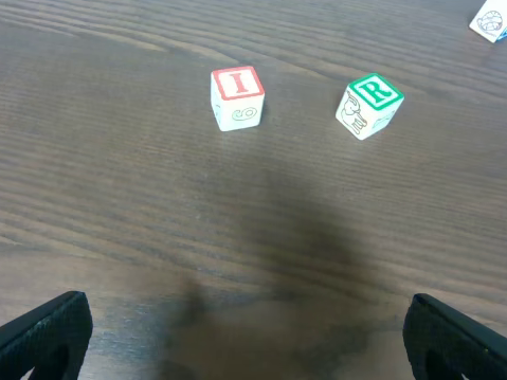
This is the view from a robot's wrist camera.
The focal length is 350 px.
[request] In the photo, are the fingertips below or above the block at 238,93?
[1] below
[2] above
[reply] 1
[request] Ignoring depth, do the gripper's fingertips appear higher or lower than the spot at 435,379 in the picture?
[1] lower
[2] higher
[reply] 2
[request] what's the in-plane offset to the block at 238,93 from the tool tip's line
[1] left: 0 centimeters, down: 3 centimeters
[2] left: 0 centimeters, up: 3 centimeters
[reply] 2
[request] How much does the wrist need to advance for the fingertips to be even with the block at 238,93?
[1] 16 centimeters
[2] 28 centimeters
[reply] 1
